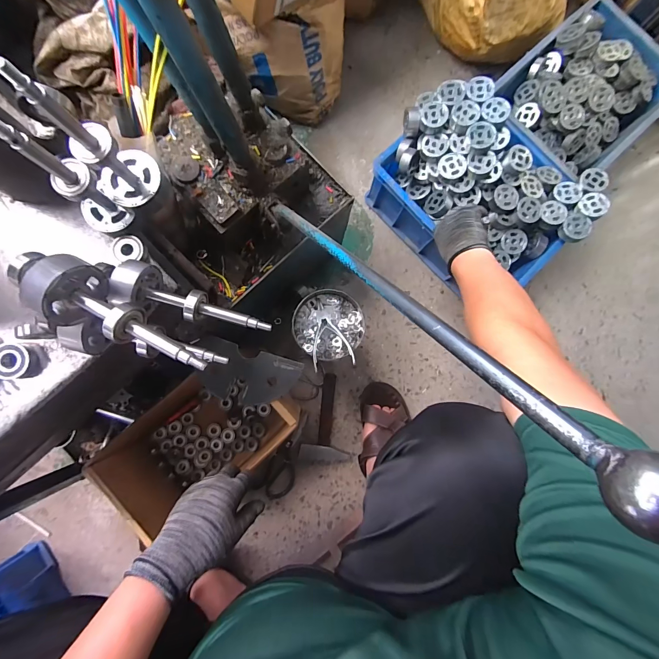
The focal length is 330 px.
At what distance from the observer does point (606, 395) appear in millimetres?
826

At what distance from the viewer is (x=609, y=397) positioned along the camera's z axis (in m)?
0.823

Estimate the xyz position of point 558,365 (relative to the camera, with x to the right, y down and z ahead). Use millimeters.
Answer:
(231, 37, 329)

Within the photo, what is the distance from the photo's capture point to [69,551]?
2.338 feet

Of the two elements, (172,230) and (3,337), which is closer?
(3,337)

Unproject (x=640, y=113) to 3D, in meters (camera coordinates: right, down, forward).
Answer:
(0.763, -0.528, 0.800)

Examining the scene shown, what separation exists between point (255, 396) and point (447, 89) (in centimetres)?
68.5

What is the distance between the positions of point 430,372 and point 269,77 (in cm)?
75.7

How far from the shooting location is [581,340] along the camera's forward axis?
2.726 ft

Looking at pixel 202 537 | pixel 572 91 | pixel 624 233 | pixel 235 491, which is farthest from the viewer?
pixel 624 233

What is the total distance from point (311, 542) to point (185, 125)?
2.734 feet

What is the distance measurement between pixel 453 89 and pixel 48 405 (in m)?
0.809

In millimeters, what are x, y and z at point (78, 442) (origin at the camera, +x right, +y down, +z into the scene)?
(-543, 245, 706)

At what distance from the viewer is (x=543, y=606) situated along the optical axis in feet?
0.605

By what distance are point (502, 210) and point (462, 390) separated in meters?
0.414

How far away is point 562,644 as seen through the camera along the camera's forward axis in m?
0.165

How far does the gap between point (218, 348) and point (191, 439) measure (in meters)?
0.295

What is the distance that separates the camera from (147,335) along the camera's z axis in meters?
0.243

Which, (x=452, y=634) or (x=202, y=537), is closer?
(x=452, y=634)

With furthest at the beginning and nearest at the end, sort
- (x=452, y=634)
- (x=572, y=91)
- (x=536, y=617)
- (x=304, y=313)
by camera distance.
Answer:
(x=572, y=91) → (x=304, y=313) → (x=452, y=634) → (x=536, y=617)

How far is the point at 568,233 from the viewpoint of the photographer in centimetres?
65.3

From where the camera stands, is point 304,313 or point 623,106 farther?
point 623,106

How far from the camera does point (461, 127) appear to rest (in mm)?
631
